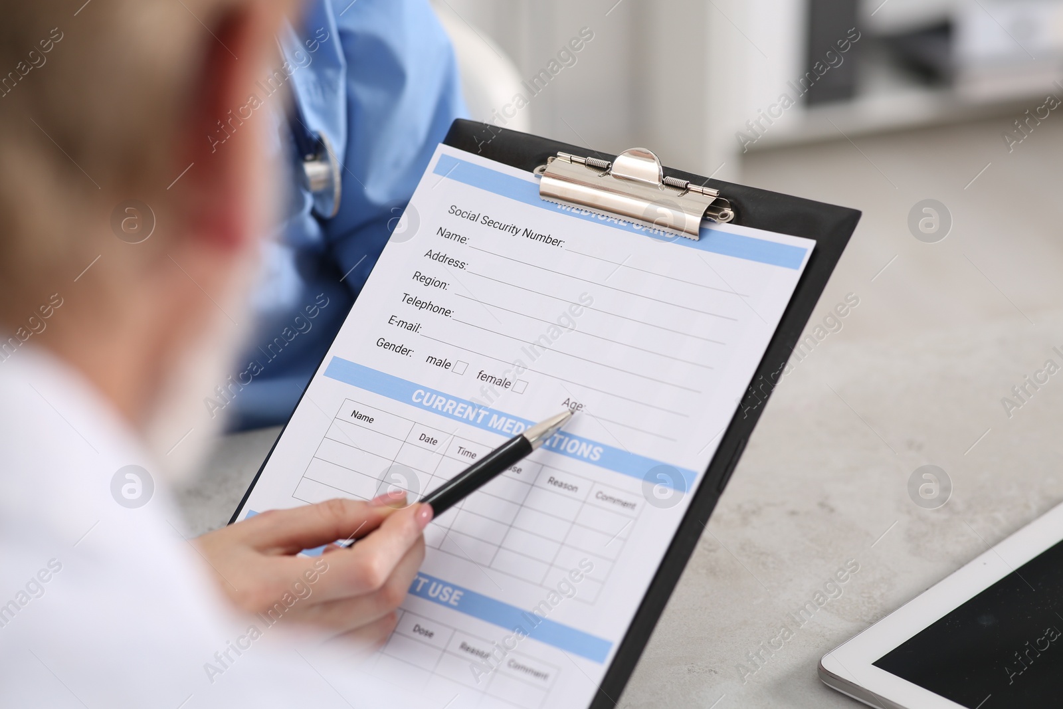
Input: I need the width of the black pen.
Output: Around 1.2 cm, I'd say.
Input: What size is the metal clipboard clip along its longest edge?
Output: About 11.3 cm.
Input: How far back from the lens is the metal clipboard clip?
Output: Roughly 84.2 cm.
